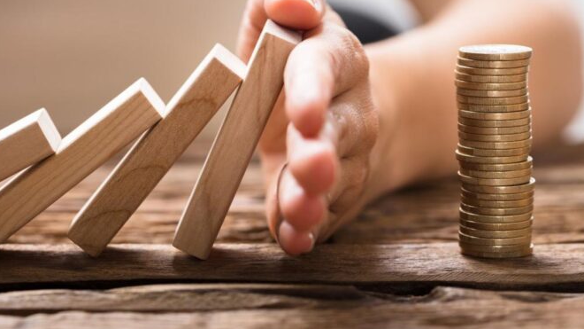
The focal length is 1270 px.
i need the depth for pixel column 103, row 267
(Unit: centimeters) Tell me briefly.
Estimated at 40.2 cm.

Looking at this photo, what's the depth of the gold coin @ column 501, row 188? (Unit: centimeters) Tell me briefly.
About 40.5 cm.

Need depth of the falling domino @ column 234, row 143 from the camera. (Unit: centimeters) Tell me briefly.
Maybe 39.8 cm.

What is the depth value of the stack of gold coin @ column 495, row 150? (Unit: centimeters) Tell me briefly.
Close to 40.5 cm.

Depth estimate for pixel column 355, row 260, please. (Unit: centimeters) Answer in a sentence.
That's 41.0 cm.

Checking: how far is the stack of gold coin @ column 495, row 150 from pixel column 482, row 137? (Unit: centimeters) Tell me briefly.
Around 0.6 cm, point to point.

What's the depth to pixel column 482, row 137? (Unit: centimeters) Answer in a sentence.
It's roughly 40.5 cm from the lens.

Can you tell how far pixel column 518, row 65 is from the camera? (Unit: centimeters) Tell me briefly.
Around 40.2 cm.

